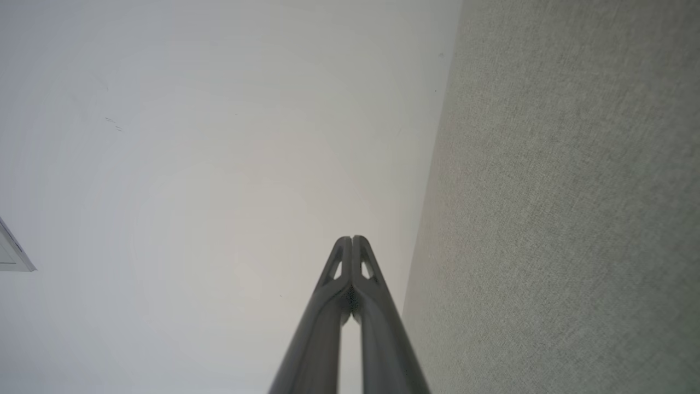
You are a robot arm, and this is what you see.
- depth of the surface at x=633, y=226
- Roughly 113 millimetres from the viewpoint.
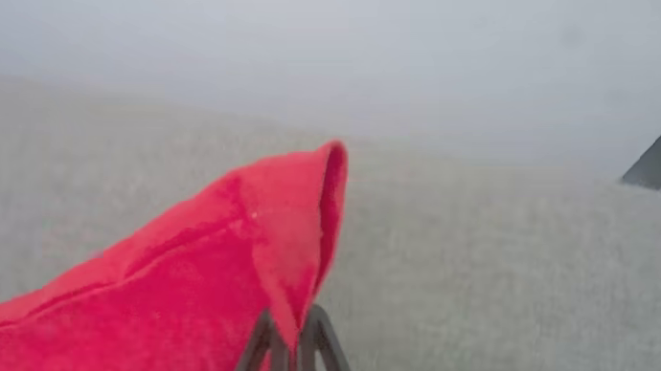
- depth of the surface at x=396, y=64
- Roughly 392 millimetres from the viewpoint.
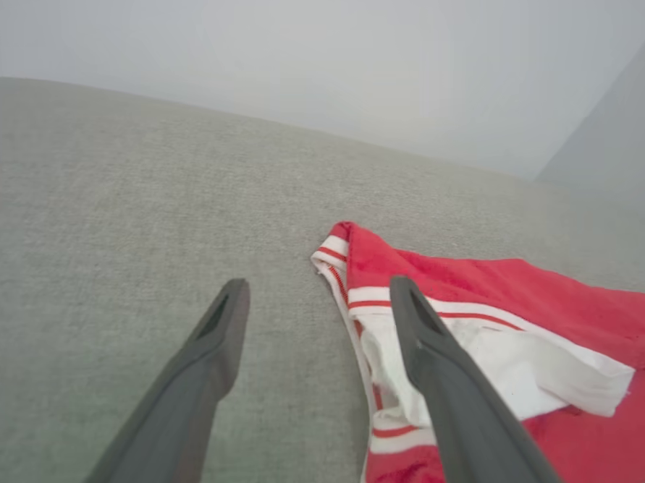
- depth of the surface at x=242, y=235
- Roughly 229 millimetres from the viewpoint.
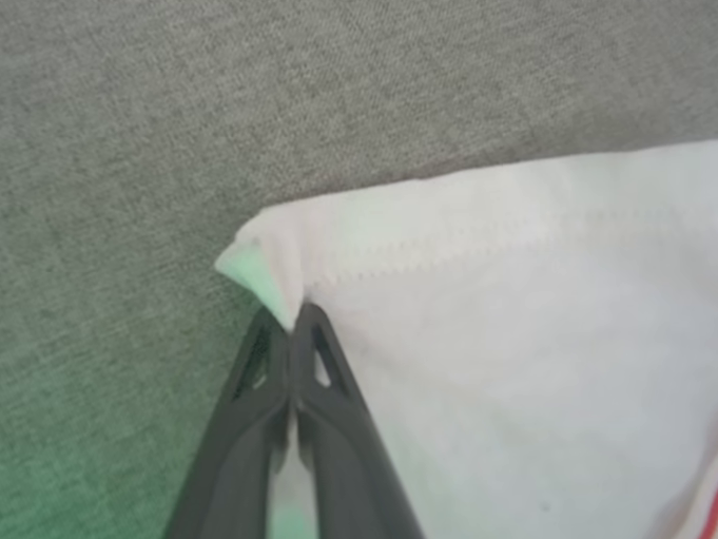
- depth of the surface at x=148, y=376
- Roughly 102 millimetres from the viewpoint.
